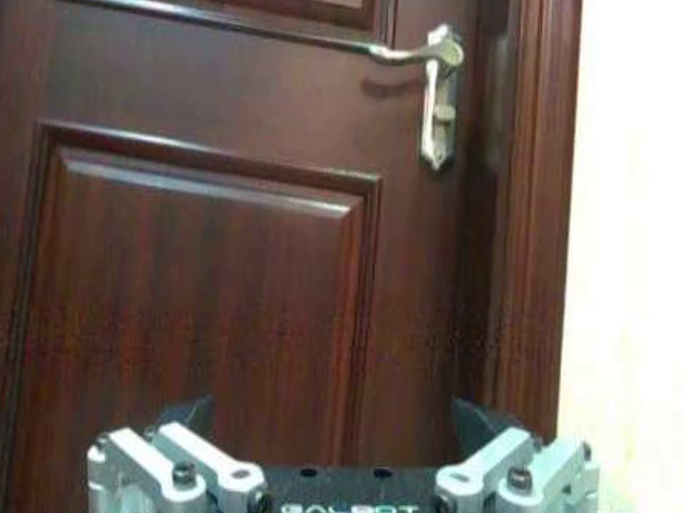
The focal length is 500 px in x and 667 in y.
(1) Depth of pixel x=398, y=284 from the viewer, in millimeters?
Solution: About 644 mm.
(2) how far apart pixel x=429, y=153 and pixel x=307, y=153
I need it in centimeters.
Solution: Around 16 cm, point to point.
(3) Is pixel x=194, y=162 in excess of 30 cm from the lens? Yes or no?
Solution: yes
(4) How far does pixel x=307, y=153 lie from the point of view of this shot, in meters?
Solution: Looks like 0.64 m.
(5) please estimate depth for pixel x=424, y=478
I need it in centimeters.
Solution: Depth: 13 cm.
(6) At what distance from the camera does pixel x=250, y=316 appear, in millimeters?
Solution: Looks like 624 mm.
